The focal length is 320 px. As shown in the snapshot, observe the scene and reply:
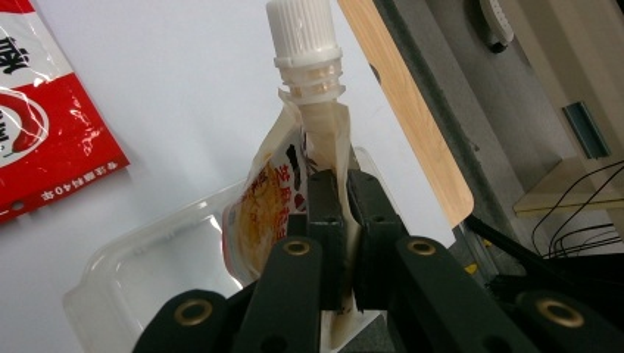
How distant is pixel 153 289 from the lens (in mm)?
269

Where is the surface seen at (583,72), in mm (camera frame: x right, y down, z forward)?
(914, -347, 1066)

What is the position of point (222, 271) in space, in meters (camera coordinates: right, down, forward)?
(-0.082, 0.088, 0.295)

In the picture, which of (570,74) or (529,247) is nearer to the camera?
(570,74)

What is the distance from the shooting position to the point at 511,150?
1511 millimetres

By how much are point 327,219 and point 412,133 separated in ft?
1.36

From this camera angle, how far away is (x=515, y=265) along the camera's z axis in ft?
4.41

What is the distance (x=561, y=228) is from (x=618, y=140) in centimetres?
48.3

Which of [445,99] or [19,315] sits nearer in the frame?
[19,315]

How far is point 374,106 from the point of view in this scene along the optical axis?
41.7cm

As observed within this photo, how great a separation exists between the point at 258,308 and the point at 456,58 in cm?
170.1

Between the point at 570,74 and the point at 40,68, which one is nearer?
the point at 40,68

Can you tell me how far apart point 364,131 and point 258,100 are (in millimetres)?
137

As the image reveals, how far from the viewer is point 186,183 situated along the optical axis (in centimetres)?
29.8

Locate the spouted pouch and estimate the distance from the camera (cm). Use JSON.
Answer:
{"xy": [295, 199], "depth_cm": 12.8}

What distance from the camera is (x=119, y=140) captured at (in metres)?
0.28

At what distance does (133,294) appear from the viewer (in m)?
0.26

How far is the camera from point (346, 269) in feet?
0.27
